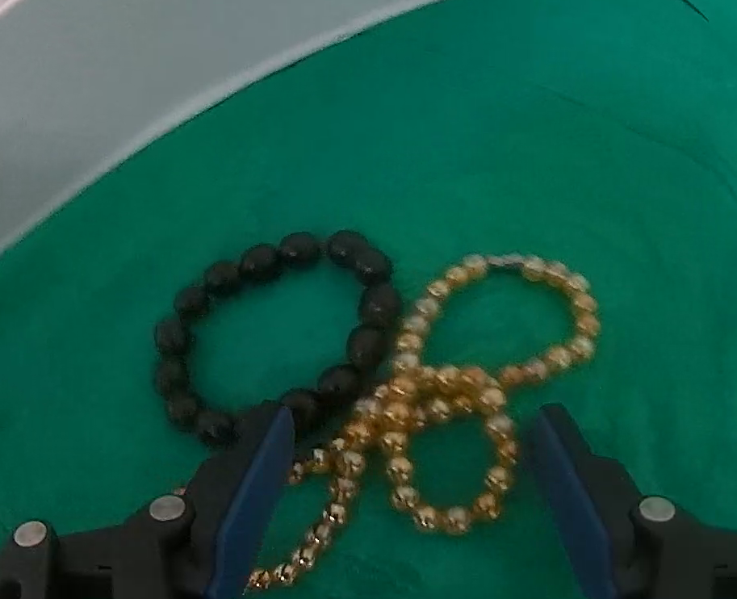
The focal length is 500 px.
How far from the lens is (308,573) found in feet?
0.355

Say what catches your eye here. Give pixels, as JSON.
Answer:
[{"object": "bracelets", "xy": [418, 374]}]

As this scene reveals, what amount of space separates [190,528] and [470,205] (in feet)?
0.414

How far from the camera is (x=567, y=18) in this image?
210mm

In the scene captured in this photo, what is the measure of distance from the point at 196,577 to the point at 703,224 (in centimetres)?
17.0

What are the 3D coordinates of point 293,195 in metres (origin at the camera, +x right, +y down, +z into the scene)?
(-0.027, -0.037, 0.173)

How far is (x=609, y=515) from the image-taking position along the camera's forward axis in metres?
0.071

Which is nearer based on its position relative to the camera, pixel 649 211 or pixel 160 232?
pixel 649 211

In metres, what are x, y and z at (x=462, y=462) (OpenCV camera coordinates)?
(0.023, 0.041, 0.117)

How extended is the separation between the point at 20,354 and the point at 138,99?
0.392 ft

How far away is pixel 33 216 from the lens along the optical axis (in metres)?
0.197

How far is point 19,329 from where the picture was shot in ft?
0.536

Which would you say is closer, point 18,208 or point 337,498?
point 337,498

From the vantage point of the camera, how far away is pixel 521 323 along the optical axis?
13.4cm

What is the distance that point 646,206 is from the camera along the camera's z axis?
14.5 cm

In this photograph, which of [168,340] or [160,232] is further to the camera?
[160,232]

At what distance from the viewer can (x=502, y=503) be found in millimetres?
109

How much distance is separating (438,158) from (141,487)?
0.146m
